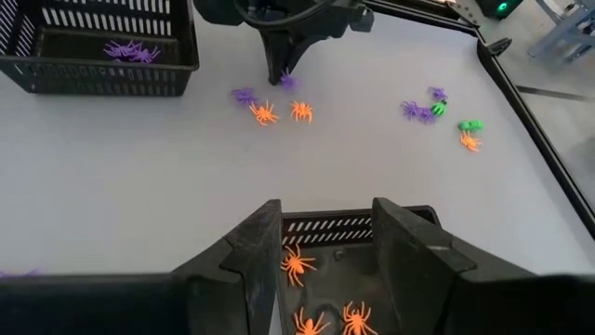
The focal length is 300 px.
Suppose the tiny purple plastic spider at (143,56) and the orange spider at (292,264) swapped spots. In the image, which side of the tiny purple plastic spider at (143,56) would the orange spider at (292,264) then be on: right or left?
left
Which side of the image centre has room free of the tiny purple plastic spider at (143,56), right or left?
right
